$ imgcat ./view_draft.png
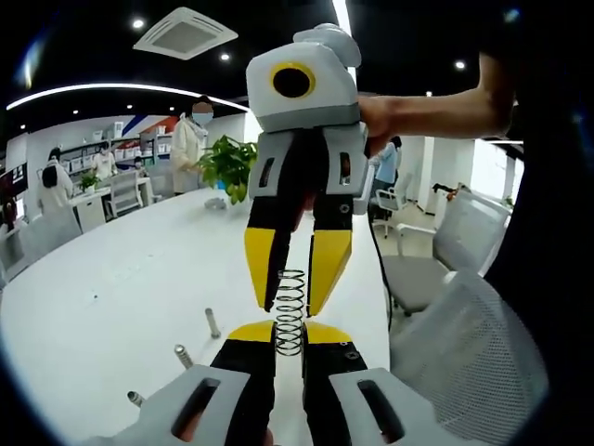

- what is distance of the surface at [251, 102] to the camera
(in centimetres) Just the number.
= 11.4
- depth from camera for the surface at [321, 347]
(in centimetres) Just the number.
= 7.4
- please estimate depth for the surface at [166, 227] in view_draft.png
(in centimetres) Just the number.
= 65.7
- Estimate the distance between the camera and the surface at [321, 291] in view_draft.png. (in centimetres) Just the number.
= 9.5
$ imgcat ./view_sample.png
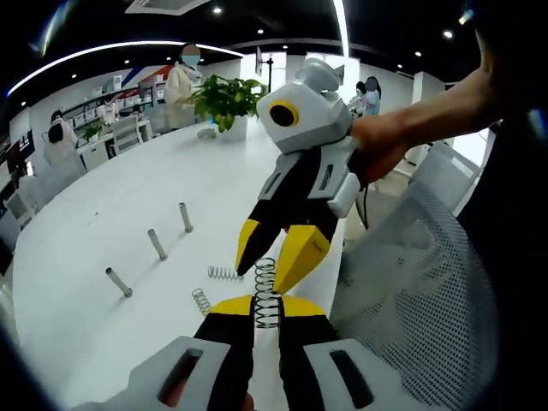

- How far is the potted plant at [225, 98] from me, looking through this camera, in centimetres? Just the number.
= 62.4
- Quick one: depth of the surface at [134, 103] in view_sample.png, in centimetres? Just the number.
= 322.3
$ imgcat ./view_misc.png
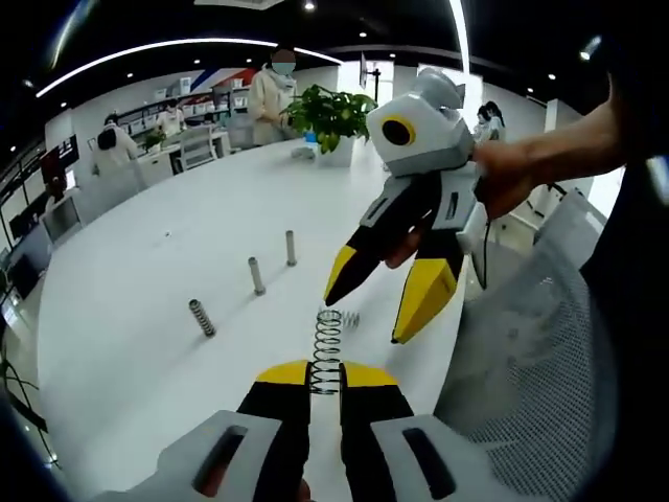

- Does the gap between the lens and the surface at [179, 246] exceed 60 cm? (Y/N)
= N
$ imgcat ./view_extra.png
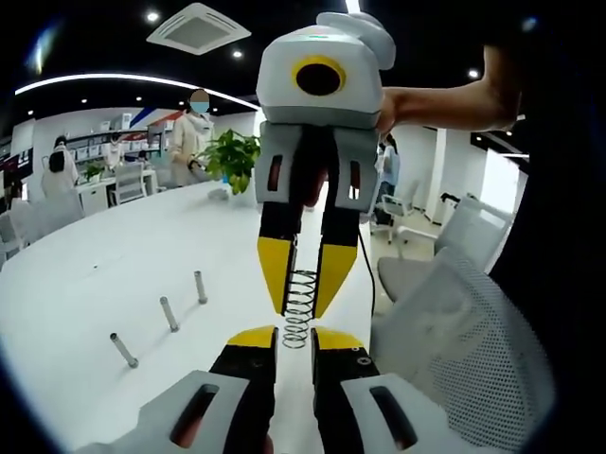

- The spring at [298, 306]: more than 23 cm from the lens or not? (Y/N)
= N
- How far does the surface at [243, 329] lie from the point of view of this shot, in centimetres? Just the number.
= 25.5
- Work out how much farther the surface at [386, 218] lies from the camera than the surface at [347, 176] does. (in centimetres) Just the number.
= 290.8
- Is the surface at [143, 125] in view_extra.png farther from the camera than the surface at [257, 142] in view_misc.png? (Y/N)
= Y
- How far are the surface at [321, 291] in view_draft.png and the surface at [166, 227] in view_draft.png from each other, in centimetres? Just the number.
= 75.7
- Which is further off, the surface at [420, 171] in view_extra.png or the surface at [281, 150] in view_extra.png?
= surface at [420, 171] in view_extra.png
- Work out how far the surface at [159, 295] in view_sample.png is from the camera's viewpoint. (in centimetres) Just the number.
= 20.2
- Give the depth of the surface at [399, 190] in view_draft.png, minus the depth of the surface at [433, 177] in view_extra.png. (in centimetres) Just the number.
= -141.0
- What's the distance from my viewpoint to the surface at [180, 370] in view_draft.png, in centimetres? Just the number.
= 18.8
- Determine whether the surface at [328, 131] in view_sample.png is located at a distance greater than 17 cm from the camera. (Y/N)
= N
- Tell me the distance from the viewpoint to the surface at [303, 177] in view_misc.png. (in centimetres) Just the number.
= 69.8
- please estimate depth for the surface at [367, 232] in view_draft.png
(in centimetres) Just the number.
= 68.4
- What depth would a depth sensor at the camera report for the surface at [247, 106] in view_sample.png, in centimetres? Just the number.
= 67.7
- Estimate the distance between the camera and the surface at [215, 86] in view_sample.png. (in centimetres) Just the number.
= 61.2
